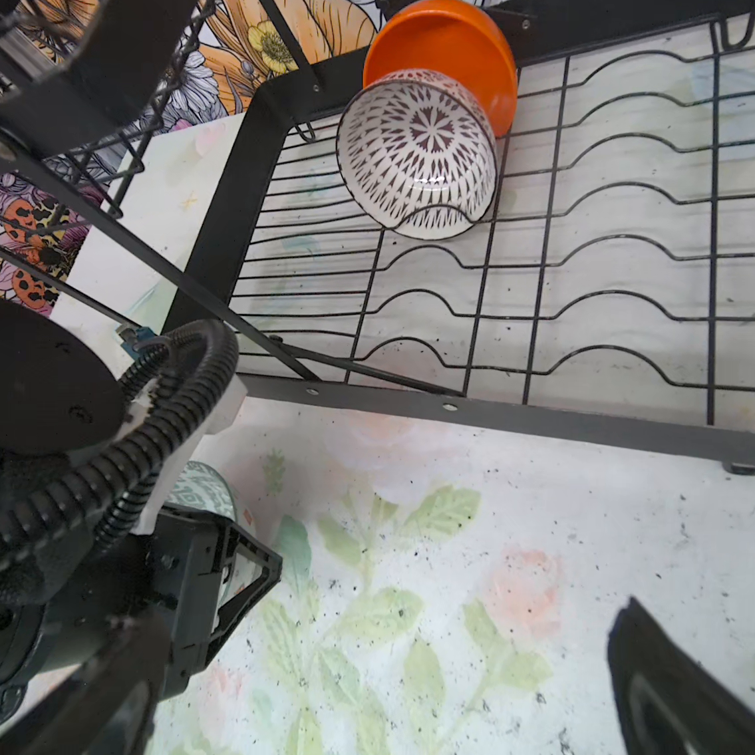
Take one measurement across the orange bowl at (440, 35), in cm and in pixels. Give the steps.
Real size ≈ 9.7 cm
Opposite edges: (380, 31), (517, 82)
Size in pixels = sqrt((517 - 380)^2 + (82 - 31)^2) = 146 px
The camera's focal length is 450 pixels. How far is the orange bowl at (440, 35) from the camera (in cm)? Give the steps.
Distance = focal length * real size / size in pixels = 450 * 9.7 / 146 = 29.9 cm
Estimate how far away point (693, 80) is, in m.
0.287
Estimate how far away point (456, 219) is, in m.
0.334
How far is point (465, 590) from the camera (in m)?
0.265
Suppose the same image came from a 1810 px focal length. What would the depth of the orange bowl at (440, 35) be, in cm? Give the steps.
Distance = focal length * real size / size in pixels = 1810 * 9.7 / 146 = 120.3 cm
